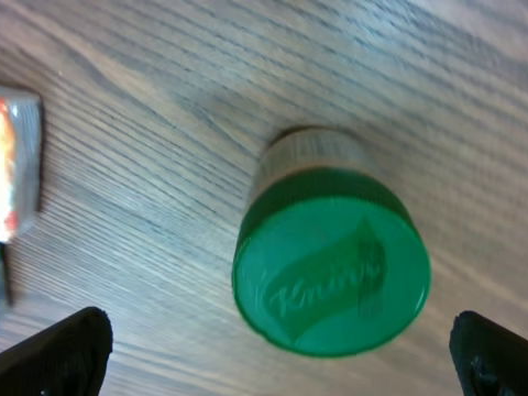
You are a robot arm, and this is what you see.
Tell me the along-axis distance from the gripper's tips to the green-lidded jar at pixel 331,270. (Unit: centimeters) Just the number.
1.6
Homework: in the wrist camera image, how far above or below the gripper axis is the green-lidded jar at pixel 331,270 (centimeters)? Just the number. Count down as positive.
-0.7
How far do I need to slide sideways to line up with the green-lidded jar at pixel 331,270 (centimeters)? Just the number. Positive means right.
+1.5
